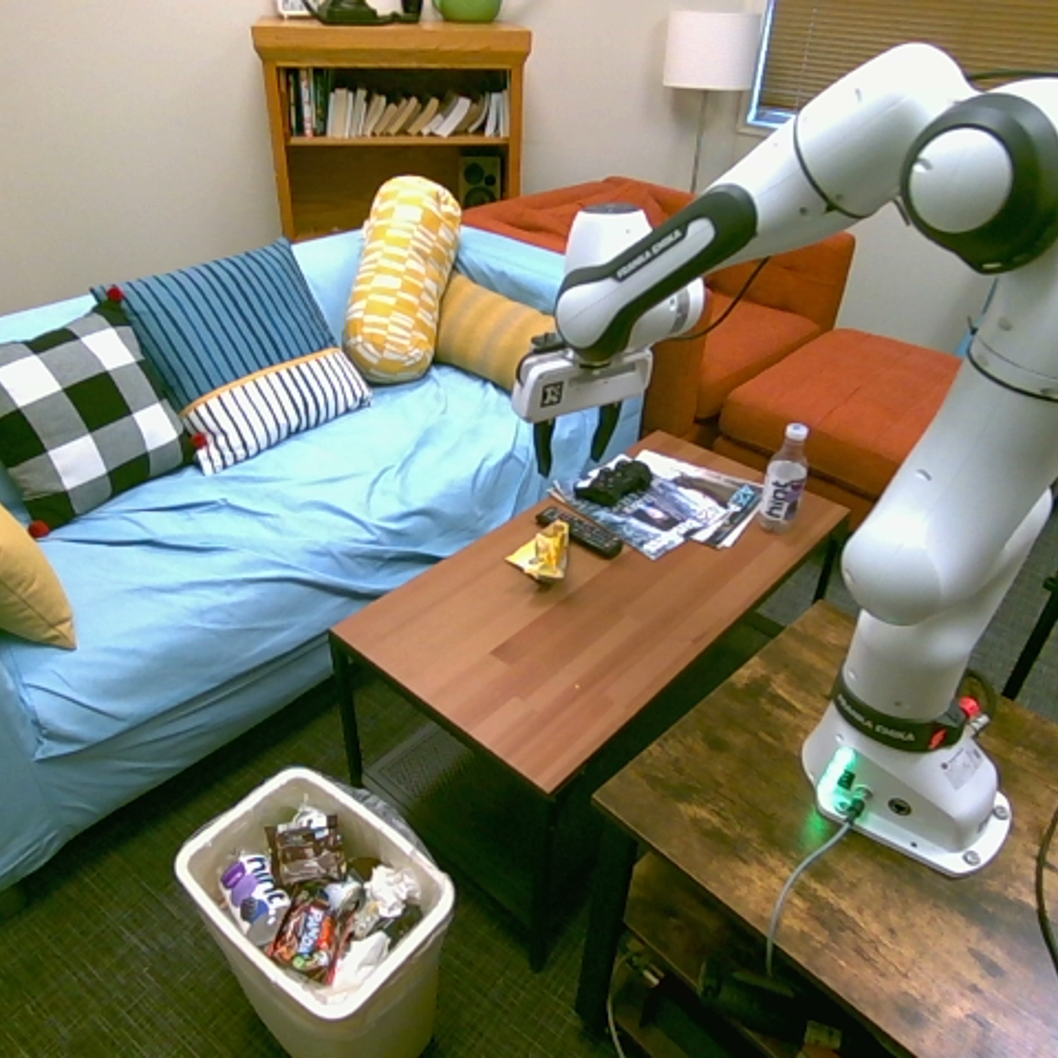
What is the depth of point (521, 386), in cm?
105.2
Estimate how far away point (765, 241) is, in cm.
77.2
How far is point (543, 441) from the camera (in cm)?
112.2
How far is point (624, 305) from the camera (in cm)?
85.9
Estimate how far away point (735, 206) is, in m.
0.758
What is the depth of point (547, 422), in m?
1.097
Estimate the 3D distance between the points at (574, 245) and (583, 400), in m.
0.198
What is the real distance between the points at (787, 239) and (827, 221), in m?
0.035
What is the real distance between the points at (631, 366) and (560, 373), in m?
0.119
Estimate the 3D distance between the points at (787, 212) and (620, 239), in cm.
23.8
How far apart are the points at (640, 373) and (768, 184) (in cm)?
39.8
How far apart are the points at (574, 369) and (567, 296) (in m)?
0.172
